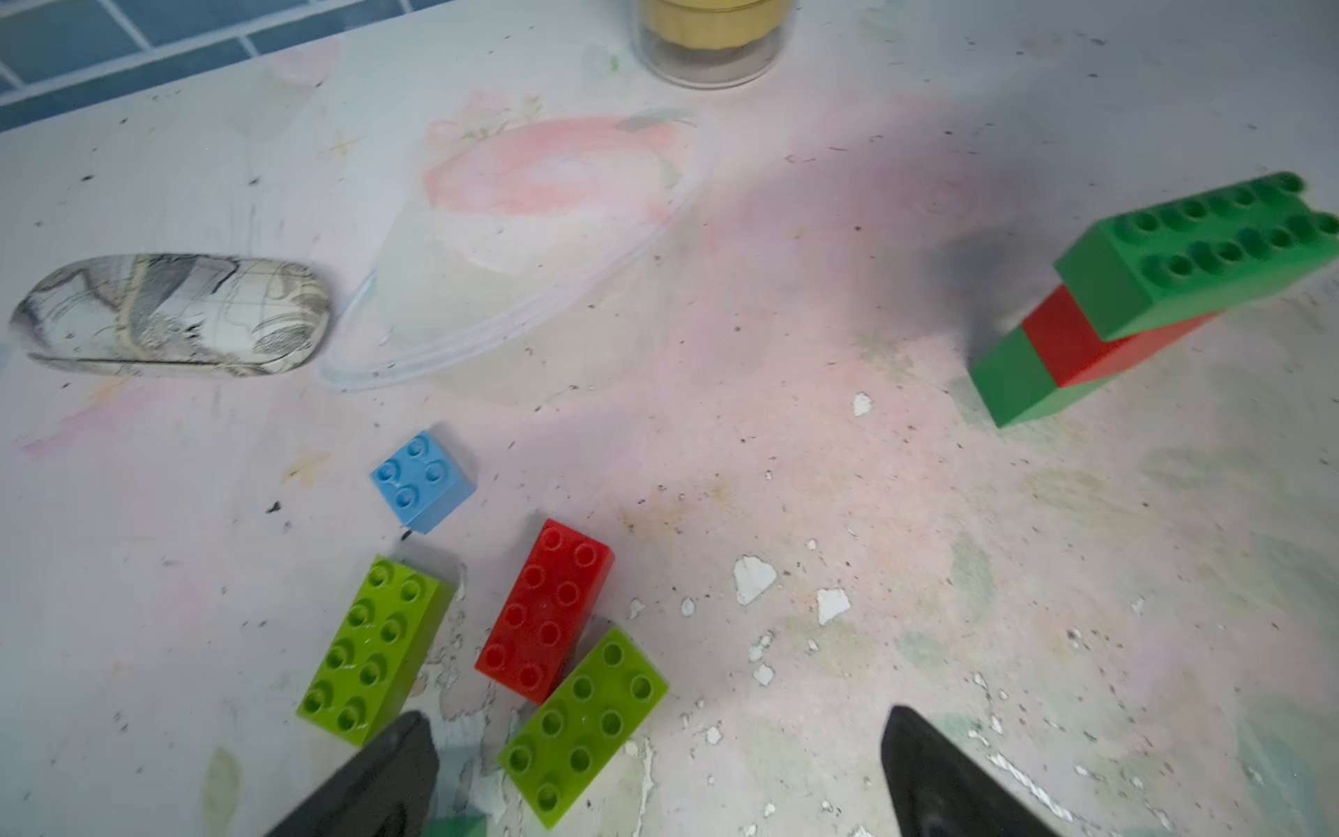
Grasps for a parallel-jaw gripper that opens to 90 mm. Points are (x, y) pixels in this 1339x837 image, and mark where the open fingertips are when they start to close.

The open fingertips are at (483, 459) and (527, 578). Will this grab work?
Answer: No

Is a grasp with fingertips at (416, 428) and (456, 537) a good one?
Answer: Yes

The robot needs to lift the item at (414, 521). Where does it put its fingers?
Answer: [[382, 526], [475, 444]]

